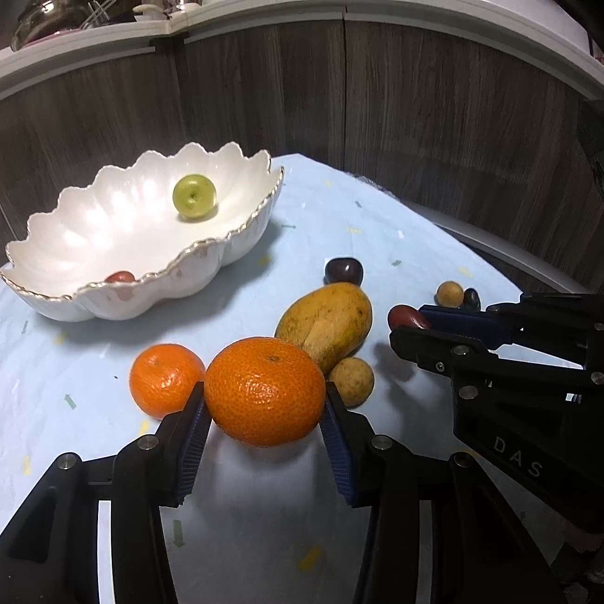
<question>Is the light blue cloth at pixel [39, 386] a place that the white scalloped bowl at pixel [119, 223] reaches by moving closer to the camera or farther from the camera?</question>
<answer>closer</answer>
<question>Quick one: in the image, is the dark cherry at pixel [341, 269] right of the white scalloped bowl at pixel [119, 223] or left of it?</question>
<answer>right</answer>
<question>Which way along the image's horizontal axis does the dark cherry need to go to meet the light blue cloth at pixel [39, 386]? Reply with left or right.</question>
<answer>left</answer>
